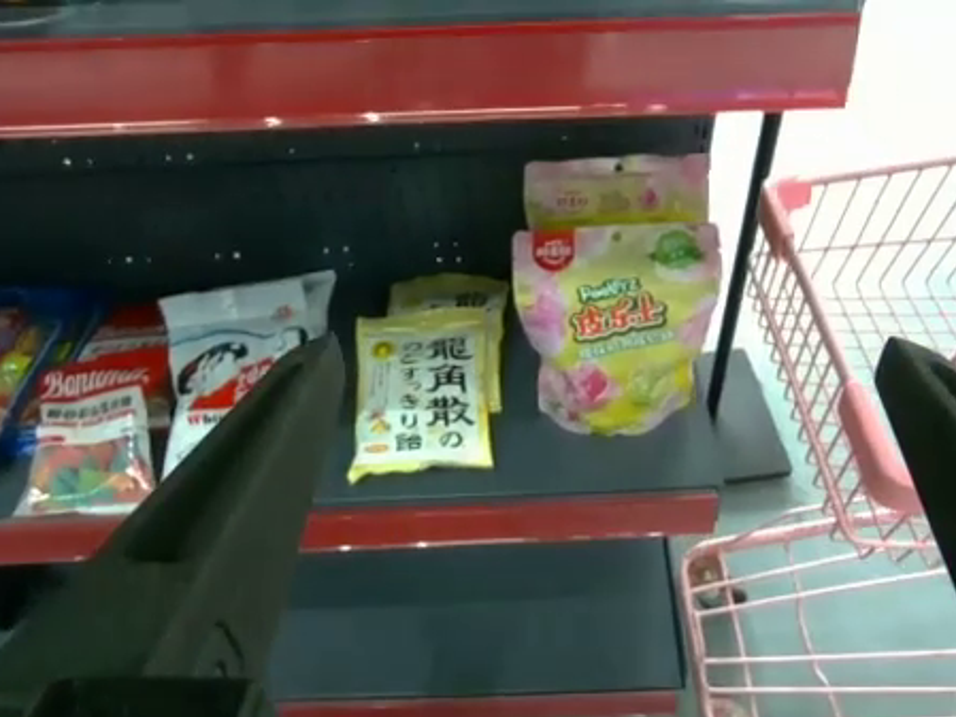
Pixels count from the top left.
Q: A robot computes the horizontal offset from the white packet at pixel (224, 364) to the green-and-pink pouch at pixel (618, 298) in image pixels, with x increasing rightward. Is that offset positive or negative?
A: positive
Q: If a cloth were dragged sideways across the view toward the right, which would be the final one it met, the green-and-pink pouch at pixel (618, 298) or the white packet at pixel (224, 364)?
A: the green-and-pink pouch
